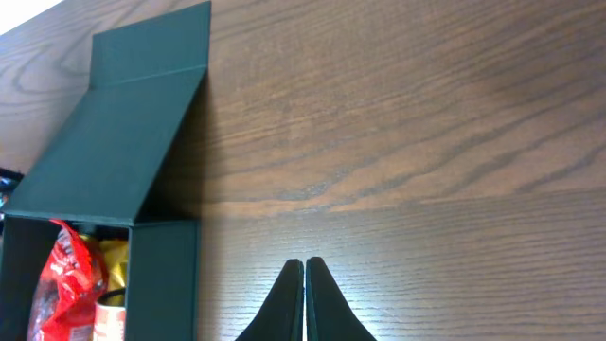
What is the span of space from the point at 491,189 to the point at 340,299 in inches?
7.94

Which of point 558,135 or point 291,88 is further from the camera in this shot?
point 291,88

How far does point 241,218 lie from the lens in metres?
0.300

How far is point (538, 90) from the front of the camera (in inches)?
8.43

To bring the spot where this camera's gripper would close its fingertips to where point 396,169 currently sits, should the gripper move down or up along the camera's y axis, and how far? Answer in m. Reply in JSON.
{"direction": "up", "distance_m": 0.035}

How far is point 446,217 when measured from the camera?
230 mm

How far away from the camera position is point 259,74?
0.306 metres

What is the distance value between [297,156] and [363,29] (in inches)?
4.94

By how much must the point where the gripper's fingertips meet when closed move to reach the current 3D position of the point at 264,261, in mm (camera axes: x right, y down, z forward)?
(-33, 52, 192)

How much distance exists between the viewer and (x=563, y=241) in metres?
0.201

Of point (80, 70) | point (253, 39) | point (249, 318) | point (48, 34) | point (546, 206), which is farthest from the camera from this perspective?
point (48, 34)

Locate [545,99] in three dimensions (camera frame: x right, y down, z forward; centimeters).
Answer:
(17.1, -4.8, 21.2)

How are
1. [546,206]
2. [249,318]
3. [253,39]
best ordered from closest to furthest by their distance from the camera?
[546,206] → [249,318] → [253,39]

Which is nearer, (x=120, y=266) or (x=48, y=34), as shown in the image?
(x=120, y=266)

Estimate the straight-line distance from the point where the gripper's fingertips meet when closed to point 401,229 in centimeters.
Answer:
16.8

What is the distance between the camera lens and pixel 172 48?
1.166 ft

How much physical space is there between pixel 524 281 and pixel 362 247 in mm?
112

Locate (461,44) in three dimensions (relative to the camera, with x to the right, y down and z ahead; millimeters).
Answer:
(125, -96, 236)

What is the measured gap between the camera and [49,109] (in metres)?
0.442

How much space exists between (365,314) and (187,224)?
0.185 metres

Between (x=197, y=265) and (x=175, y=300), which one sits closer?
(x=175, y=300)

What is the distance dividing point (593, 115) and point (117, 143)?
393 millimetres

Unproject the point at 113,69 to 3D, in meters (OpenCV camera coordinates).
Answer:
(-0.241, -0.128, 0.393)

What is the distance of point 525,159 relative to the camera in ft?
0.701

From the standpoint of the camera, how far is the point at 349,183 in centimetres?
26.1

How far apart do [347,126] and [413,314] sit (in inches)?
6.25

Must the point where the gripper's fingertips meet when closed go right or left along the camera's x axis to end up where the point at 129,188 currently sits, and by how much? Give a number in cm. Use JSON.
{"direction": "left", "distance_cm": 14.7}
